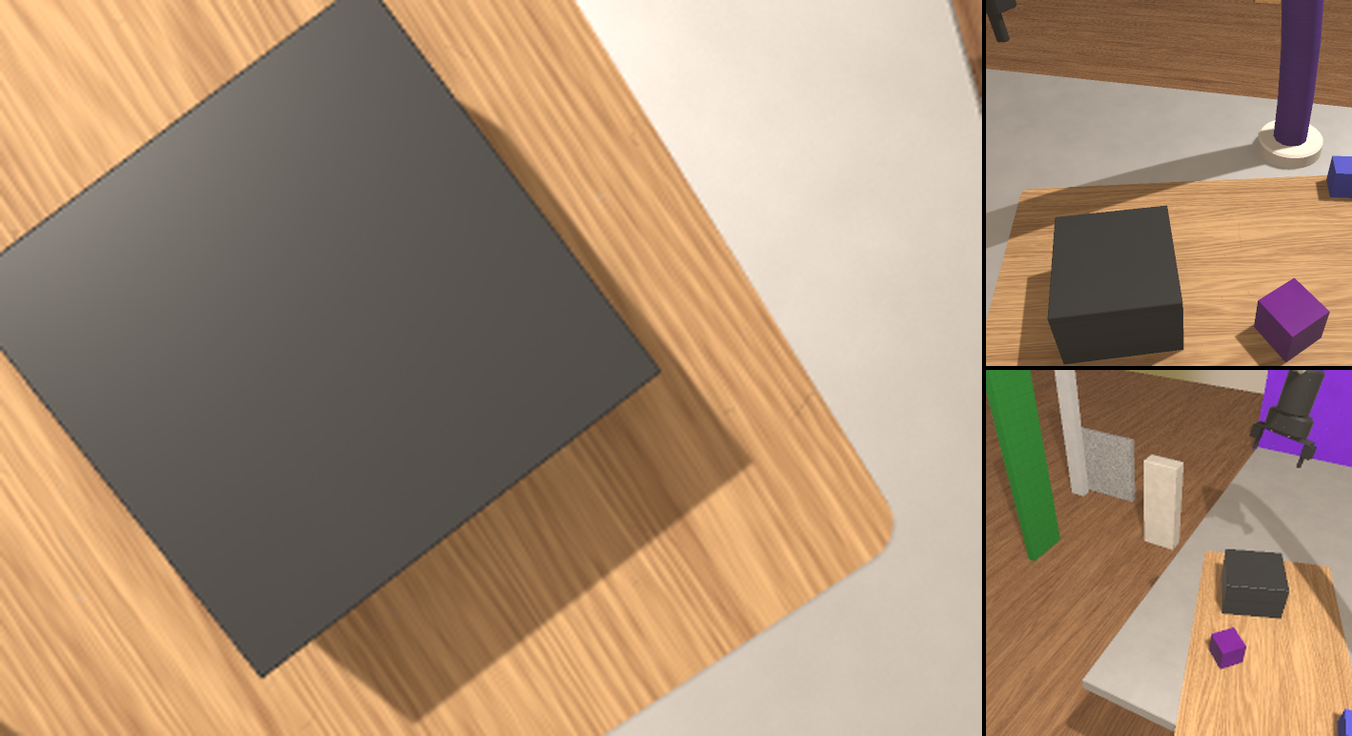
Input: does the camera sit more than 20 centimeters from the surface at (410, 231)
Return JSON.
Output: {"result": true}
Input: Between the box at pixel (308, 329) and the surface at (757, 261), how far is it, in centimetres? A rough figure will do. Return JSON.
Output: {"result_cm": 15}
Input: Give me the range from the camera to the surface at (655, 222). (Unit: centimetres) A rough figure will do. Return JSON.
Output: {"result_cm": 46}
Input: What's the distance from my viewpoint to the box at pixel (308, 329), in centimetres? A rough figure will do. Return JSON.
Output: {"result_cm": 38}
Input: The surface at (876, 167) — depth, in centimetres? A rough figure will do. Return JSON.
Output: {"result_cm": 47}
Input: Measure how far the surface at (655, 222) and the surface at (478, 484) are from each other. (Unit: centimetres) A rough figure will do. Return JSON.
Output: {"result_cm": 12}
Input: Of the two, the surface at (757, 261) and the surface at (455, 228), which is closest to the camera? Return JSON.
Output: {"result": "surface at (455, 228)"}
